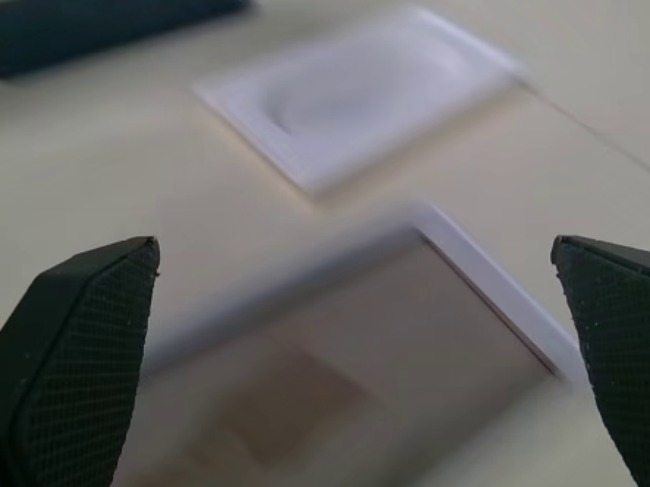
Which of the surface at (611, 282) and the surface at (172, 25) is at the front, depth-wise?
the surface at (611, 282)
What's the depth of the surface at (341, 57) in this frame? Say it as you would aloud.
thirteen inches
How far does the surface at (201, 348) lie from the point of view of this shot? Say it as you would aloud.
eight inches
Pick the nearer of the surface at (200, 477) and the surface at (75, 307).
the surface at (75, 307)
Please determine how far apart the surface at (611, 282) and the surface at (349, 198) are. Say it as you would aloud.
seven inches
